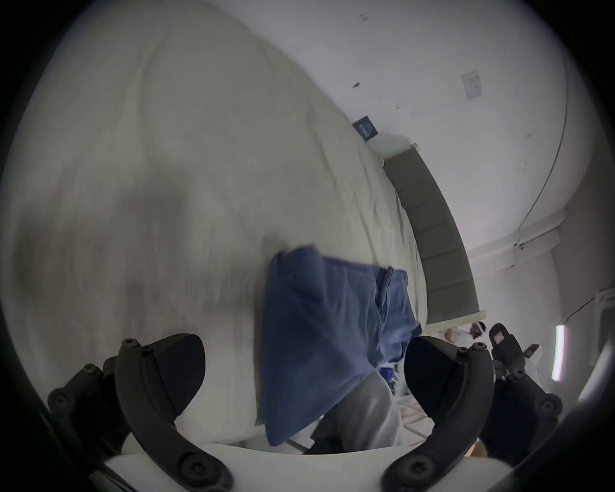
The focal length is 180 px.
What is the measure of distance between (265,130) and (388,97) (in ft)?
3.62

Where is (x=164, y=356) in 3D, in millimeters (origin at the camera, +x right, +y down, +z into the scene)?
(-54, 41, 46)

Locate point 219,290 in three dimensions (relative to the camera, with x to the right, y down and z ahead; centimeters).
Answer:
(-5.9, 2.9, 11.0)

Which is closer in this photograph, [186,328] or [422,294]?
[186,328]

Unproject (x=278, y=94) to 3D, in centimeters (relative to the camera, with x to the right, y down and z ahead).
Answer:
(-5.6, -28.9, 26.5)

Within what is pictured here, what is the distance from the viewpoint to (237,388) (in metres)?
0.09

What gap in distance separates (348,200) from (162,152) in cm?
31.8

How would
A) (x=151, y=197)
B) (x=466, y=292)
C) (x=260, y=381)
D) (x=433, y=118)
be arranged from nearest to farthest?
1. (x=151, y=197)
2. (x=260, y=381)
3. (x=466, y=292)
4. (x=433, y=118)

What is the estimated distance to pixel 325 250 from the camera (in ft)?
0.75

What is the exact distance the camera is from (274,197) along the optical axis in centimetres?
18.0

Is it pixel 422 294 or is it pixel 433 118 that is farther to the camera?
pixel 433 118

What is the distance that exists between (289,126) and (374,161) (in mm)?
808

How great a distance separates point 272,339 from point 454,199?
2.43 m

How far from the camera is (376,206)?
1.744 ft

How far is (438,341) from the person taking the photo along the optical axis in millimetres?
63

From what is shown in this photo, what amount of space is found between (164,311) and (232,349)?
0.168 feet

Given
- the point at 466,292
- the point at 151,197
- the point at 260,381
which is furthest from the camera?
the point at 466,292

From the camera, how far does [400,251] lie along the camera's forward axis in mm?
647

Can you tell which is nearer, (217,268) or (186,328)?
(186,328)

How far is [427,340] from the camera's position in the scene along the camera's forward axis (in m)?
0.07

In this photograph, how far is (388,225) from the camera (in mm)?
588

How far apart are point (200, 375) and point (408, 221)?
1.04 m

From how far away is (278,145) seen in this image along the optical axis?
0.21 m
